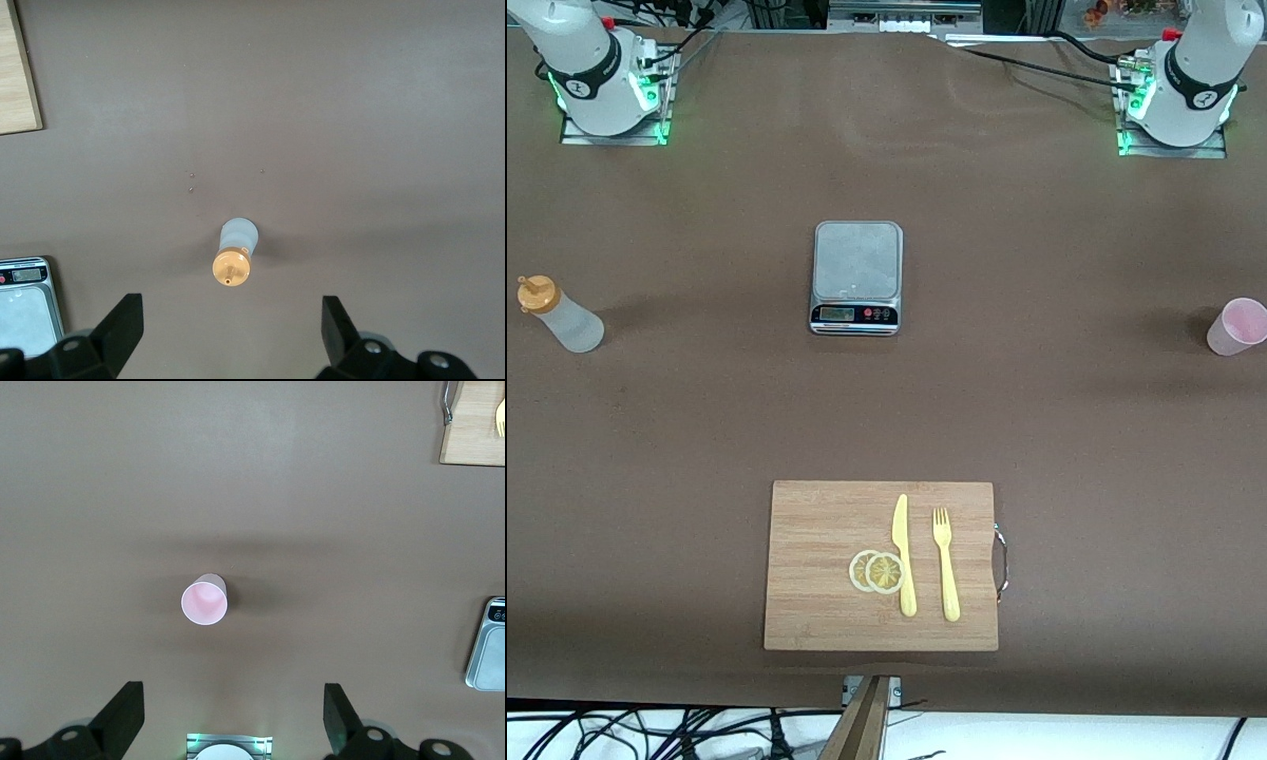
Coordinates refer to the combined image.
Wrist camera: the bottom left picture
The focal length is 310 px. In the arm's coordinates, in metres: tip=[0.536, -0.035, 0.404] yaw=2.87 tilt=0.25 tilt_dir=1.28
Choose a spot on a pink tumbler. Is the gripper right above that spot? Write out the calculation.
Pink tumbler: at (203, 601)
Going straight down, the gripper lands at: (250, 534)
Error right in the picture: about -0.087 m
Error up in the picture: about -0.120 m
Picture right, in the arm's axes = (cos(yaw), sin(yaw)) = (cos(2.87), sin(2.87)) = (-0.963, 0.268)
Picture up, in the arm's axes = (-sin(yaw), cos(yaw)) = (-0.268, -0.963)
Move = error right * picture right + error up * picture up = -0.087 * (-0.963, 0.268) + (-0.120) * (-0.268, -0.963) = (0.116, 0.092) m
Goal = tip + move = (0.536, -0.035) + (0.116, 0.092) = (0.652, 0.057) m
Distance to move = sqrt(0.116^2 + 0.092^2) = 0.148 m
Lined up (within 0.02 m)? 0.148 >= 0.02, so no
